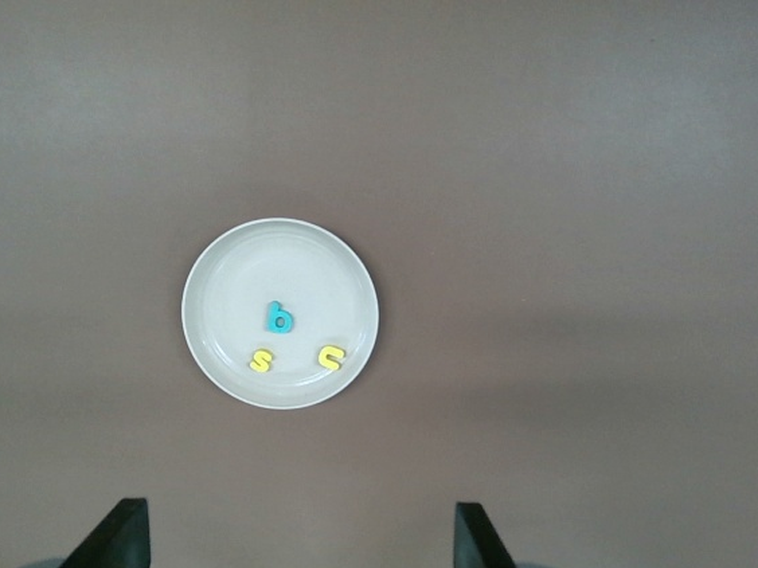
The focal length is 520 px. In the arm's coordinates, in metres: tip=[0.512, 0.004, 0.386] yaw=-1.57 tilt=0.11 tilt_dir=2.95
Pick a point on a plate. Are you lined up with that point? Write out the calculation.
Plate: pixel (278, 298)
Where the gripper would land: (334, 297)
Gap right in the picture ≈ -0.058 m
Gap up in the picture ≈ -0.001 m
Picture right, in the arm's axes = (cos(yaw), sin(yaw)) = (cos(-1.57), sin(-1.57)) = (0.001, -1.000)
Picture up, in the arm's axes = (-sin(yaw), cos(yaw)) = (1.000, 0.001)
Move = gap right × picture right + gap up × picture up = -0.058 × (0.001, -1.000) + (-0.001) × (1.000, 0.001) = (-0.001, 0.058) m
Target = tip + move = (0.512, 0.004) + (-0.001, 0.058) = (0.511, 0.062) m
Length of the move = √((-0.001)² + 0.058²) = 0.058 m
Lined up (within 0.02 m)? 0.058 ≥ 0.02, so no
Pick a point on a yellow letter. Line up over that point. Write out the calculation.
Yellow letter: pixel (329, 352)
Where the gripper would land: (334, 297)
Gap right in the picture ≈ -0.006 m
Gap up in the picture ≈ -0.058 m
Picture right, in the arm's axes = (cos(yaw), sin(yaw)) = (cos(-1.57), sin(-1.57)) = (0.001, -1.000)
Picture up, in the arm's axes = (-sin(yaw), cos(yaw)) = (1.000, 0.001)
Move = gap right × picture right + gap up × picture up = -0.006 × (0.001, -1.000) + (-0.058) × (1.000, 0.001) = (-0.058, 0.006) m
Target = tip + move = (0.512, 0.004) + (-0.058, 0.006) = (0.454, 0.010) m
Length of the move = √((-0.058)² + 0.006²) = 0.058 m
Lined up already (within 0.02 m)? 0.058 ≥ 0.02, so no
